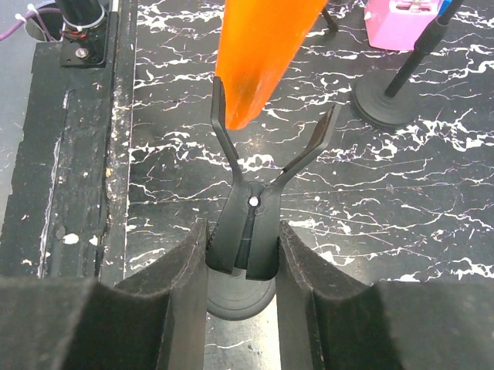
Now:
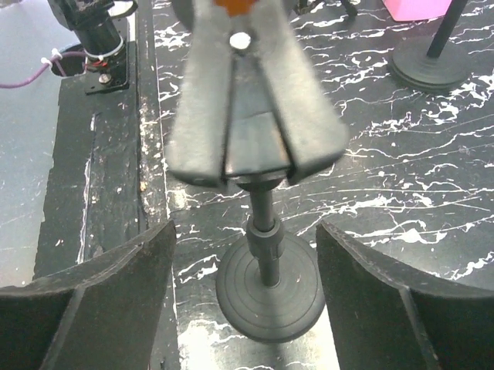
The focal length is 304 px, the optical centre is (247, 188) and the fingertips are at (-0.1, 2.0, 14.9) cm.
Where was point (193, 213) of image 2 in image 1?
[150, 208]
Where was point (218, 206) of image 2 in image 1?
[173, 205]
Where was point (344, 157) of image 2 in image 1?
[291, 178]
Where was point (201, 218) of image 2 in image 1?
[156, 214]
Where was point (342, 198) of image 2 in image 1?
[279, 215]
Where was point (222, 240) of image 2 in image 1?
[171, 237]
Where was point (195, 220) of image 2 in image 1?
[151, 214]
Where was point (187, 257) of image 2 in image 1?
[139, 248]
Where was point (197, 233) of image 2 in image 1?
[151, 227]
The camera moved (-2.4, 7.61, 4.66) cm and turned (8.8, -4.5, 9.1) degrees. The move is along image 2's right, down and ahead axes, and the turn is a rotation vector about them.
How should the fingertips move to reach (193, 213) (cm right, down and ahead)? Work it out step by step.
Same point in image 1: (150, 208)
Lens distortion: small
Without the rotation = (150, 208) rotated by (-8.8, 4.5, -9.1) degrees = (182, 268)
Parallax in y = 268 - 213 = 55 px
Pixels from centre = 268 - 188 = 80 px
Depth = (focal length * move down - pixels from centre * move ahead) / parallax = (304 * 7.61 - 80 * 4.66) / 55 = (2313.44 - 372.8) / 55 = 1940.64 / 55 = 35.3 cm
Right of the camera = (x - centre x) * depth / focal length = (193 - 247) * 35.3 / 304 = -6.3 cm
Down from the camera = (y - centre y) * depth / focal length = (213 - 188) * 35.3 / 304 = 2.9 cm
Offset = (right, down, depth) - fingertips = (-6.3, 2.9, 35.3) - (-0.1, 2.0, 14.9) = (-6.2, 0.9, 20.4) cm
Between the fingers? no
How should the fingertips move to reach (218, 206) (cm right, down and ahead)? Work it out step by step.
Same point in image 1: (173, 205)
Lens distortion: small
Without the rotation = (173, 205) rotated by (-8.8, 4.5, -9.1) degrees = (204, 262)
Parallax in y = 262 - 206 = 56 px
Pixels from centre = 262 - 188 = 74 px
Depth = (focal length * move down - pixels from centre * move ahead) / parallax = (304 * 7.61 - 74 * 4.66) / 56 = (2313.44 - 344.84) / 56 = 1968.6 / 56 = 35.2 cm
Right of the camera = (x - centre x) * depth / focal length = (218 - 247) * 35.2 / 304 = -3.4 cm
Down from the camera = (y - centre y) * depth / focal length = (206 - 188) * 35.2 / 304 = 2.1 cm
Offset = (right, down, depth) - fingertips = (-3.4, 2.1, 35.2) - (-0.1, 2.0, 14.9) = (-3.3, 0.1, 20.3) cm
Between the fingers? no
